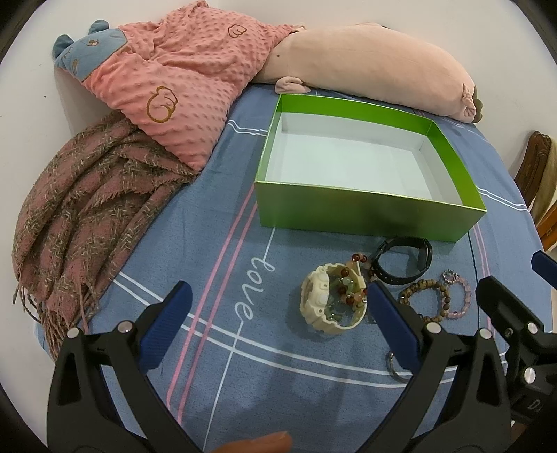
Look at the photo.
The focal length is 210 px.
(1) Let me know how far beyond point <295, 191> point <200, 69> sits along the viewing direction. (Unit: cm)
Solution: 13.1cm
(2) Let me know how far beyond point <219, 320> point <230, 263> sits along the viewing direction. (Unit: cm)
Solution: 3.4cm
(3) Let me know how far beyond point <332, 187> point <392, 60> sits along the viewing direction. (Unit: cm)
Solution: 16.7cm
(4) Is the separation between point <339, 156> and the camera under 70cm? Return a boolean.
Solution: true
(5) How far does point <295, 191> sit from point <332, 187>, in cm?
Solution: 3.3cm
